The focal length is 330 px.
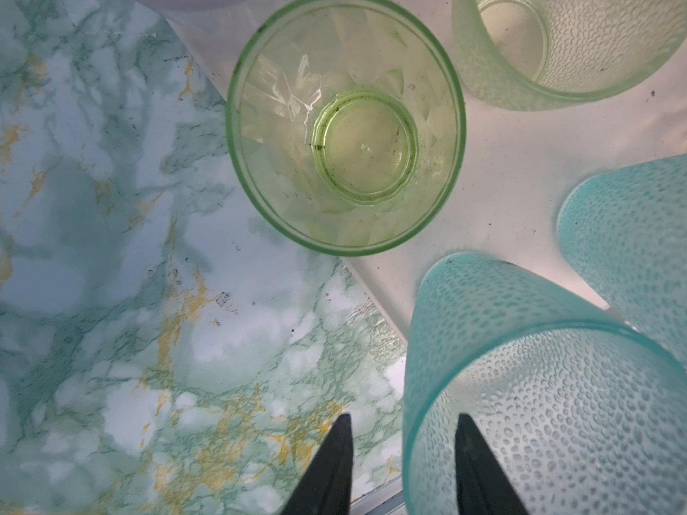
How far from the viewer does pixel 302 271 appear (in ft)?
0.66

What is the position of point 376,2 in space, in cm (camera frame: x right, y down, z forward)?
(1.0, -6.9, 9.1)

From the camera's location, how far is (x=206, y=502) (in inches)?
9.85

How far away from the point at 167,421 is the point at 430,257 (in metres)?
0.20

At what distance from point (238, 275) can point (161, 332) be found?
60 millimetres

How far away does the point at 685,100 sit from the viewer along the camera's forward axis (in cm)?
14.2

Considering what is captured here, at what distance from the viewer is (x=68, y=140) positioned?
20.3 cm

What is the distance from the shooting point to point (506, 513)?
0.06 m

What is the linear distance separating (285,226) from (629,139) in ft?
0.60

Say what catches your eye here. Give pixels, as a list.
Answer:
- green faceted glass (344, 124)

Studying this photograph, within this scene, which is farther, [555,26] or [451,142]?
[555,26]

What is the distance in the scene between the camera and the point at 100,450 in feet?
0.82

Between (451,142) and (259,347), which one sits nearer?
(451,142)

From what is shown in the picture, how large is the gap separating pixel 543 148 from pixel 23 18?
0.27 metres

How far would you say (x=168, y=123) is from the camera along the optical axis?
192 mm

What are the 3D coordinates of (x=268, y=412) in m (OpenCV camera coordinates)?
(-0.045, 0.092, 0.227)

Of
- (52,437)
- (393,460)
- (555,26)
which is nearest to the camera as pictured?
(555,26)

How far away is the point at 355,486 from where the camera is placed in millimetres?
231
